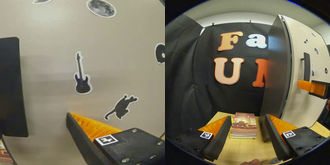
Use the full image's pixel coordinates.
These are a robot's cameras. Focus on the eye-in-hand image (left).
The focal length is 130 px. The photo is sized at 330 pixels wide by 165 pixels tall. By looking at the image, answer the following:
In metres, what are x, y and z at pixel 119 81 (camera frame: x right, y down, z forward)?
(0.054, -0.001, 0.176)

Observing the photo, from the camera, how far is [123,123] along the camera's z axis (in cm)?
18.4

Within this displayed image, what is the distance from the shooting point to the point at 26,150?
0.492ft

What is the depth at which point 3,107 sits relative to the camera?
0.109 meters

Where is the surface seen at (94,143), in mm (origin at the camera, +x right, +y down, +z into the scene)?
(15, 55, 91)

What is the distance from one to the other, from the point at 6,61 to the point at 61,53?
7.1 centimetres

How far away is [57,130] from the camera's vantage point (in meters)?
0.159

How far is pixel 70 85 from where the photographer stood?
0.158 m

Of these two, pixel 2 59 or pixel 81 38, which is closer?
pixel 2 59

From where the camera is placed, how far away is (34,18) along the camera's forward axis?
0.141 meters

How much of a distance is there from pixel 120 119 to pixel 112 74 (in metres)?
0.077

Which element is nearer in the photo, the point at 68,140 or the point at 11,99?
the point at 11,99

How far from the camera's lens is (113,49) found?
171mm

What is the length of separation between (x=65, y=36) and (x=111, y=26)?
74 millimetres

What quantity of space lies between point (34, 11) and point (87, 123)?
178mm

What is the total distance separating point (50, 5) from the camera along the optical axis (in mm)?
146

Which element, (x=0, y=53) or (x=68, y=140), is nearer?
(x=0, y=53)

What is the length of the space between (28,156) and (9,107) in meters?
0.111

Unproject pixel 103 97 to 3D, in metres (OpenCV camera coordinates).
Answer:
(0.030, 0.023, 0.171)

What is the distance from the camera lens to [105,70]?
0.555 feet

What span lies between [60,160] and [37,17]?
24.9cm
